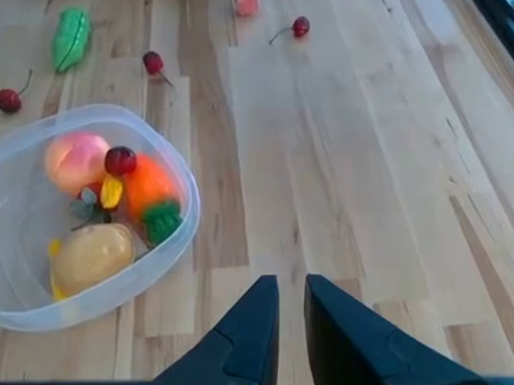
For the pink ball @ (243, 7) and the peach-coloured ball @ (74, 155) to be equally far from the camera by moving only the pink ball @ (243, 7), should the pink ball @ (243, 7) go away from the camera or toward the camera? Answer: Toward the camera
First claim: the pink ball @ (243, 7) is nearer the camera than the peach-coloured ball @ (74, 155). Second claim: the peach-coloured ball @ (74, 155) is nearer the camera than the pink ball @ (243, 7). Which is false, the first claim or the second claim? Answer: The first claim
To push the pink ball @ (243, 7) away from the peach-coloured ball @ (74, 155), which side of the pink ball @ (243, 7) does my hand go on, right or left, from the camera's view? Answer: Left
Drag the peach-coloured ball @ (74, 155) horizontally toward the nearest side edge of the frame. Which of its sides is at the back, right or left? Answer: Right
